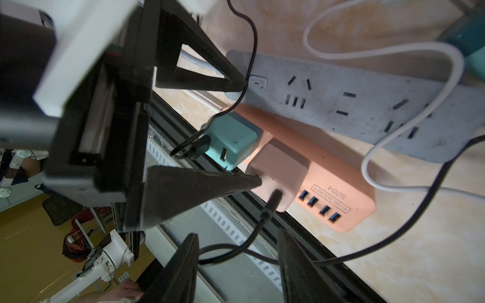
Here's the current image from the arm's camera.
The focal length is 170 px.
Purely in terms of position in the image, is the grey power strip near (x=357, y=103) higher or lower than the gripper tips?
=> higher
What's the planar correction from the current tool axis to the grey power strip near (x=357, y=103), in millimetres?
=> right: 85 millimetres / up: 60 millimetres
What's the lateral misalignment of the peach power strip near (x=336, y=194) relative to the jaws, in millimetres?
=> right: 86 millimetres
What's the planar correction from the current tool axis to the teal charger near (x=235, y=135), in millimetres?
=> left: 3 millimetres / up: 32 millimetres
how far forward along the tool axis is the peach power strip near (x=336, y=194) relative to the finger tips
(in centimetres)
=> 5.5 centimetres
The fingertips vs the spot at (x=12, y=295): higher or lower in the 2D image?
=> higher
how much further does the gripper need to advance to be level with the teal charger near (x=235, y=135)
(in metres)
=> 0.071 metres
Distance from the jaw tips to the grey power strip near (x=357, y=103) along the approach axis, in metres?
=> 0.059 metres
